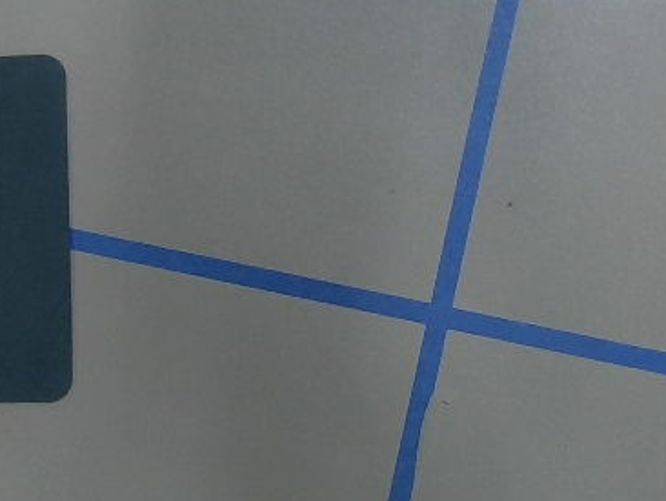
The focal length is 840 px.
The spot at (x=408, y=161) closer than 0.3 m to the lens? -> nope
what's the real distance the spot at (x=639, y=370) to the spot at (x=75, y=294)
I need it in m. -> 0.27 m or so.
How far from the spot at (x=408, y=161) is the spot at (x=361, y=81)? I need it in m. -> approx 0.04 m
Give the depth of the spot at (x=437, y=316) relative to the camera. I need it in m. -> I'd estimate 0.39 m.
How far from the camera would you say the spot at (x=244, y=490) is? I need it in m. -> Looks like 0.39 m.
